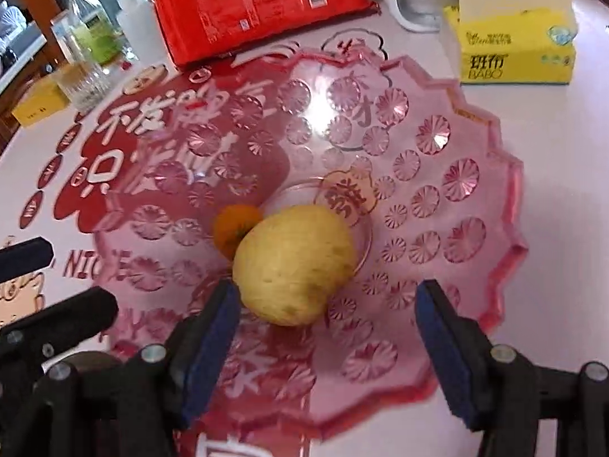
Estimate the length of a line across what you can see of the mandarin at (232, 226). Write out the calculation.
Actual size ≈ 3.9 cm
Edge pixels: (217, 248), (248, 204)
Size in the image = sqrt((248 - 217)^2 + (248 - 204)^2) = 54 px
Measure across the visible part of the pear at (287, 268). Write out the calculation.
Actual size ≈ 7.6 cm
Edge pixels: (253, 313), (333, 211)
Size in the image = sqrt((333 - 253)^2 + (313 - 211)^2) = 130 px
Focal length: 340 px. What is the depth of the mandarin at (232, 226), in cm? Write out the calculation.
Distance = focal length * actual size / size in the image = 340 * 3.9 / 54 = 24.6 cm
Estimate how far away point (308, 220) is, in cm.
19.3
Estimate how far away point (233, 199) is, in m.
0.275
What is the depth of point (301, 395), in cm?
18.7
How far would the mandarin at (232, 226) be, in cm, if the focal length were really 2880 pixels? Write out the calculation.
Distance = focal length * actual size / size in the image = 2880 * 3.9 / 54 = 208.0 cm
